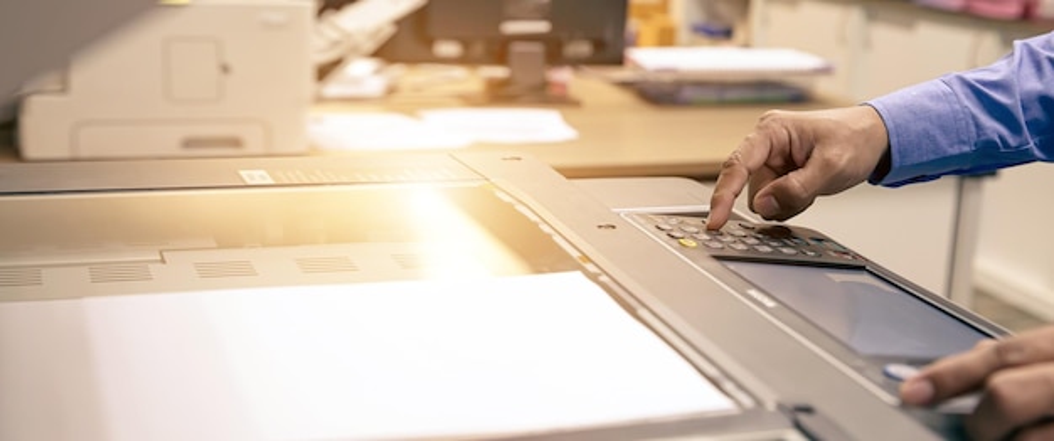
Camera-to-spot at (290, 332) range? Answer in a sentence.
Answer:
The picture puts the spot at (290, 332) at a depth of 1.36 m.
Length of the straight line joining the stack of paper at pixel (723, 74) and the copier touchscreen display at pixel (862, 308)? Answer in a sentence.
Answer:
distance from the stack of paper at pixel (723, 74) to the copier touchscreen display at pixel (862, 308) is roughly 1.30 m
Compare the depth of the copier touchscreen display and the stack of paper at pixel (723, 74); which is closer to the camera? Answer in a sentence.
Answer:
Between the stack of paper at pixel (723, 74) and the copier touchscreen display, the nearer to the camera turns out to be the copier touchscreen display.
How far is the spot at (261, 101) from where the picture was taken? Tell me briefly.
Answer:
The depth of the spot at (261, 101) is 2.27 m.
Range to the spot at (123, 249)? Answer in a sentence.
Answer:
In camera coordinates, the spot at (123, 249) has a depth of 1.50 m.
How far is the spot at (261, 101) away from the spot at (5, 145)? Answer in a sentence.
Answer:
The vector from the spot at (261, 101) to the spot at (5, 145) has a length of 0.29 m.
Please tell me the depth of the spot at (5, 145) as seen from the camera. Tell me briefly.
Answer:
The camera depth at the spot at (5, 145) is 2.25 m.
